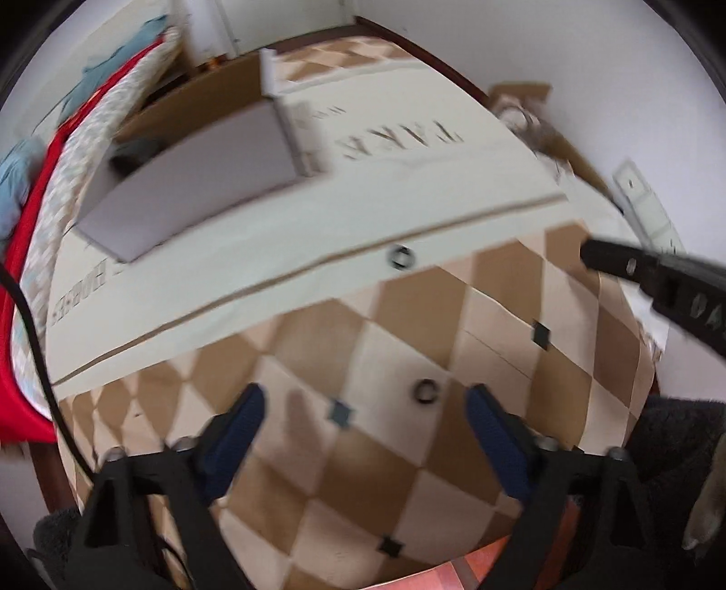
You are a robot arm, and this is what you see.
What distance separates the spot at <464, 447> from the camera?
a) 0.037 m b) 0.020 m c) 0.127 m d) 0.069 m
c
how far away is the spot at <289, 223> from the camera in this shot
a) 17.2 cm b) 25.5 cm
a
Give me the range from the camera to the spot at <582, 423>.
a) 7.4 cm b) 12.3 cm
b
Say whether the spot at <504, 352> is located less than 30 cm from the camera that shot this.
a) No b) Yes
b
